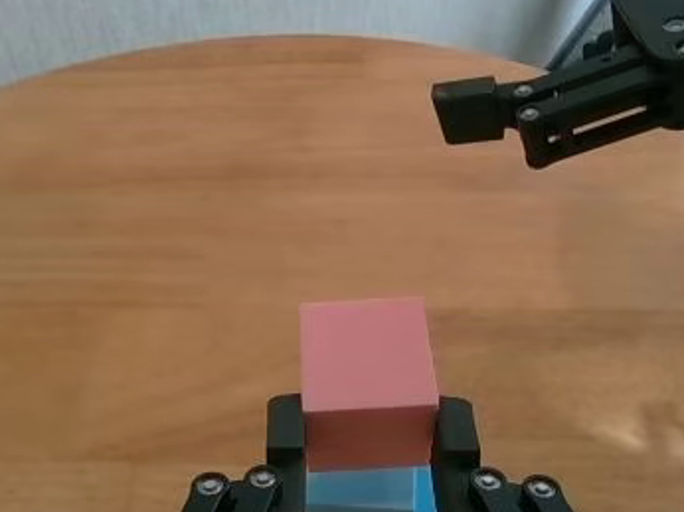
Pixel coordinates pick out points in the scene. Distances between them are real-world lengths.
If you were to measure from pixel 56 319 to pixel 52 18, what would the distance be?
285 mm

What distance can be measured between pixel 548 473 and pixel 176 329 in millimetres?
161

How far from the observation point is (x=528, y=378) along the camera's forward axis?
1.009ft

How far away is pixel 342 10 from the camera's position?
0.88 m

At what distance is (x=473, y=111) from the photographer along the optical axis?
22.2cm

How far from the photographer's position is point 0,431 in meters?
0.30

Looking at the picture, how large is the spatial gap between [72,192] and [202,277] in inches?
3.96

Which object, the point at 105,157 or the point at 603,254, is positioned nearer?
the point at 603,254

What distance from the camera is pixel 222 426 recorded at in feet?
0.98

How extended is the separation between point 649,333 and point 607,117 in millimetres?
138

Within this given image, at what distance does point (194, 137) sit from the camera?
1.403ft

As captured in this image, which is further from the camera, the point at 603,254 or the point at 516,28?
the point at 516,28

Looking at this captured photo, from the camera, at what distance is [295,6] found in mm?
788

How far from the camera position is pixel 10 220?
0.39 meters

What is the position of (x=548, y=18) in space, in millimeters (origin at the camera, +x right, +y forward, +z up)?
(432, 1617, 498)

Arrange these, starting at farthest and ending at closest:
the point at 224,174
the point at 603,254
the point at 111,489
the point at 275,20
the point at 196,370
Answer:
the point at 275,20 > the point at 224,174 > the point at 603,254 > the point at 196,370 > the point at 111,489

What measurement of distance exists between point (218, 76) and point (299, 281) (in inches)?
7.11

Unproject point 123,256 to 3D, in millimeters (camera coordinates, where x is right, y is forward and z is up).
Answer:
(-104, 366, 0)

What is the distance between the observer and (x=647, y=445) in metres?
0.28

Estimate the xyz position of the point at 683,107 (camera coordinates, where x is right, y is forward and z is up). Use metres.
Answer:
(0.091, 0.208, 0.040)

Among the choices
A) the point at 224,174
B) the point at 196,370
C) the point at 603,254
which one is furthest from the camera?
the point at 224,174

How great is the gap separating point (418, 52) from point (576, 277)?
0.20 metres

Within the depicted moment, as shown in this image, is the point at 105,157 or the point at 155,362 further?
the point at 105,157
